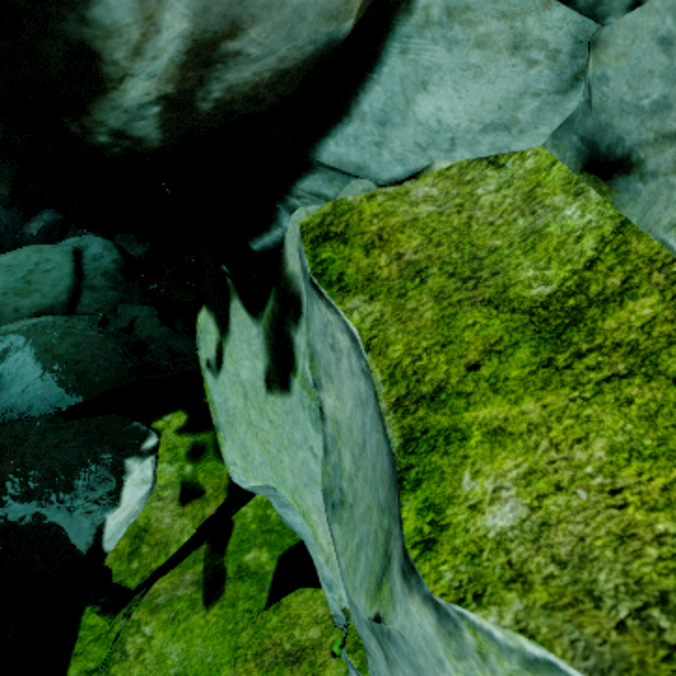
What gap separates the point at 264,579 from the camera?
6.34 meters

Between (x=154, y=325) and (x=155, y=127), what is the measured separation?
10.8 meters

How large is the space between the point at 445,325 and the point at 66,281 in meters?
12.6

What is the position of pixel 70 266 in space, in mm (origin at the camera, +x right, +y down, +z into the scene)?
(-5862, -1610, 12650)

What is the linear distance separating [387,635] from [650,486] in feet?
2.03

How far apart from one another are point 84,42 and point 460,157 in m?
1.01

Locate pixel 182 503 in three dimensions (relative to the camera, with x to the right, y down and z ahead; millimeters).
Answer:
(-1928, 1962, 7548)

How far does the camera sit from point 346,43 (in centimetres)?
141

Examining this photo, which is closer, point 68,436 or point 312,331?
point 312,331

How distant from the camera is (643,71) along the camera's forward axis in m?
1.07

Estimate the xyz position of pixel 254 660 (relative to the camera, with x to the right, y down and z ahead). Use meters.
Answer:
(-0.67, 2.48, 5.04)

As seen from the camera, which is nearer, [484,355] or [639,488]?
[639,488]

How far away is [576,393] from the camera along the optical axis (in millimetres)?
1052

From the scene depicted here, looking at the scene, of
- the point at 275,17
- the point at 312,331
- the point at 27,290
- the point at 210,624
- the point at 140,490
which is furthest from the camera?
the point at 27,290

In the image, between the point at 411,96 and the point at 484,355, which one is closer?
the point at 484,355

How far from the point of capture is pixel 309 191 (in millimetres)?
2174

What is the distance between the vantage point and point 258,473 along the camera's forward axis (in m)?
3.49

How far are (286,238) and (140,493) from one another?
234 inches

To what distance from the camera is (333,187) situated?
6.79ft

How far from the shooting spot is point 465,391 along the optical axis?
3.73 ft

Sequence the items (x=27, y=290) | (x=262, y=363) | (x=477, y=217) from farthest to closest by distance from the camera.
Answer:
(x=27, y=290), (x=262, y=363), (x=477, y=217)

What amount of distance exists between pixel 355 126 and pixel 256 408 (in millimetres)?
2003

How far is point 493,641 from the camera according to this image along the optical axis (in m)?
0.89
